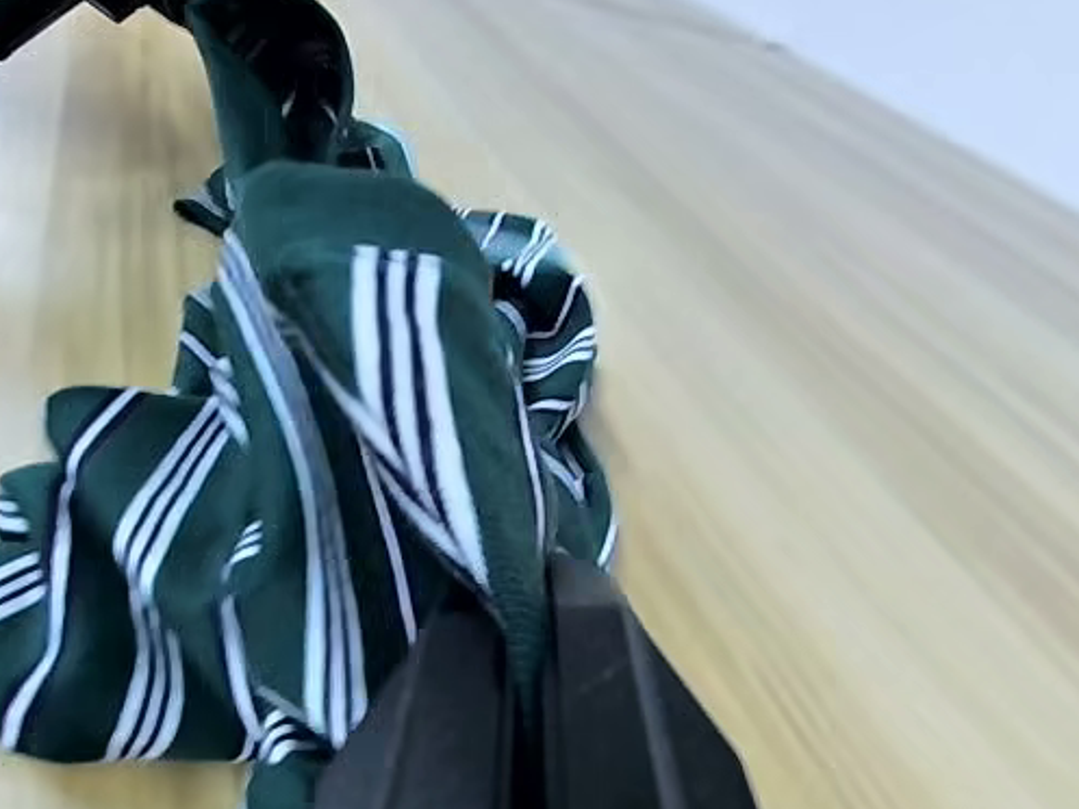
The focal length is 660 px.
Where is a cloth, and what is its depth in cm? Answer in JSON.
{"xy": [407, 465], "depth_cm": 8.0}
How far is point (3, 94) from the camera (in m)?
0.293
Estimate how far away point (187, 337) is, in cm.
19.9
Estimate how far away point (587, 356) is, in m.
0.213
